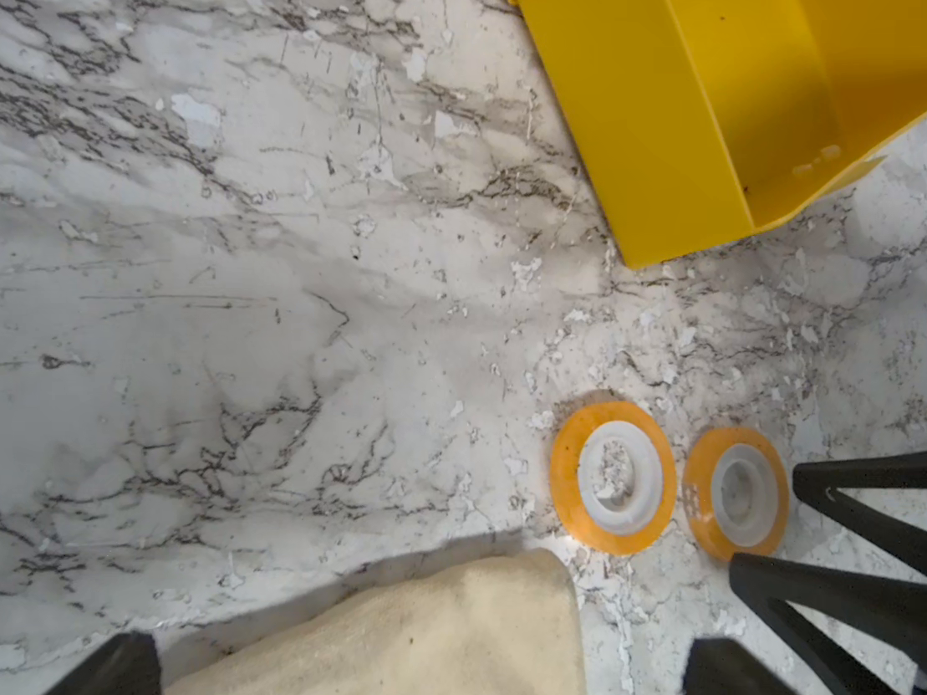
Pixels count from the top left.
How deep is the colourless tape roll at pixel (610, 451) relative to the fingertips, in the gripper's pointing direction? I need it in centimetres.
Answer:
12.0
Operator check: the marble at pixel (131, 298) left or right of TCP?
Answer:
left
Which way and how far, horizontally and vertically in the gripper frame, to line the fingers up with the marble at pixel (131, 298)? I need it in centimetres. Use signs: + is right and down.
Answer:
[-8.6, -2.4]
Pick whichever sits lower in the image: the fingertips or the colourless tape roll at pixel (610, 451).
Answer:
the fingertips
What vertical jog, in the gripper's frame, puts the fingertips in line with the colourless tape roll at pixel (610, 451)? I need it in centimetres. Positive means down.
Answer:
4.8
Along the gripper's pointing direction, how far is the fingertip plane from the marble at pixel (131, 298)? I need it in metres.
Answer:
0.092
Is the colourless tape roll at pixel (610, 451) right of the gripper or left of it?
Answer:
right
